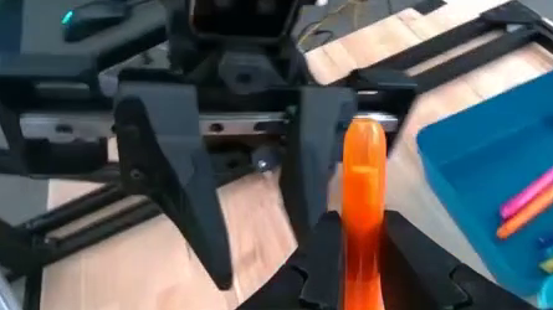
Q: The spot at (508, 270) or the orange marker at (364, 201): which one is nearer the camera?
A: The orange marker at (364, 201).
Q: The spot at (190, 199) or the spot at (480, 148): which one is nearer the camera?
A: The spot at (190, 199).
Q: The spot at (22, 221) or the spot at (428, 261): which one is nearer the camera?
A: The spot at (428, 261).
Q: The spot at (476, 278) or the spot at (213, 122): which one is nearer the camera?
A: The spot at (476, 278).
